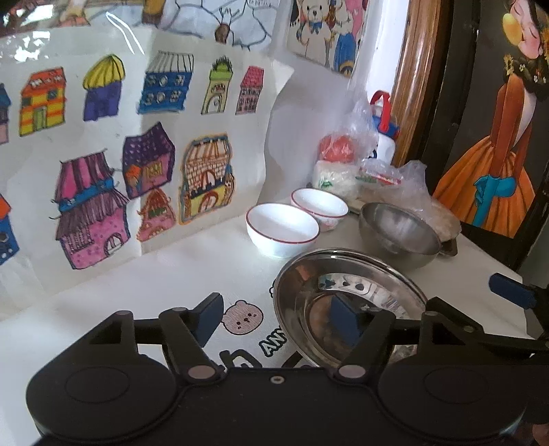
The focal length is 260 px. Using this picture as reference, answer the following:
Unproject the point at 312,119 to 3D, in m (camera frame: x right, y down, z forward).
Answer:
(0.064, -0.206, 0.417)

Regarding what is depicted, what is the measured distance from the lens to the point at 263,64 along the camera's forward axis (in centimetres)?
26.3

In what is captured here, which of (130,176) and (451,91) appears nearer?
(130,176)

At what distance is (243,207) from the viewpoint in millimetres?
366

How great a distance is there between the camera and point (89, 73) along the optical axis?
0.128 meters

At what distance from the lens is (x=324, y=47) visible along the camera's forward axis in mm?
335

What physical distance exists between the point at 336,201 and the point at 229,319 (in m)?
0.257

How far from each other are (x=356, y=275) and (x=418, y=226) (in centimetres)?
16.2

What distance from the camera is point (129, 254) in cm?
24.6

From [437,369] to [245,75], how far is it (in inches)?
12.39

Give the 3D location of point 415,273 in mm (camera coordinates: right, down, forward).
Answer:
(197, 52, 325)

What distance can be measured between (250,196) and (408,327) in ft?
1.012

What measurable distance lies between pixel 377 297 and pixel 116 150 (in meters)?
0.292

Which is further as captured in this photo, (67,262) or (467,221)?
(467,221)

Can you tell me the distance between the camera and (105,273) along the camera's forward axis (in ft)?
0.726

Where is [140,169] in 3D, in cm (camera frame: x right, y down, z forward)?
(-12.9, -6.3, 21.3)

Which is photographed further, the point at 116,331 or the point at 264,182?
the point at 264,182

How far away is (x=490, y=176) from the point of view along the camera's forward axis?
695 millimetres

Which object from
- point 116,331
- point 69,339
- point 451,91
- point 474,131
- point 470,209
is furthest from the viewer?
point 470,209

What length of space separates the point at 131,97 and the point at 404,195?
0.417 metres

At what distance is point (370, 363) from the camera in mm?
62

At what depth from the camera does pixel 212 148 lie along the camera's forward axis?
281 millimetres

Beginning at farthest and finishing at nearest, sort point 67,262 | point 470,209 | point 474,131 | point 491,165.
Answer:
point 470,209
point 491,165
point 474,131
point 67,262
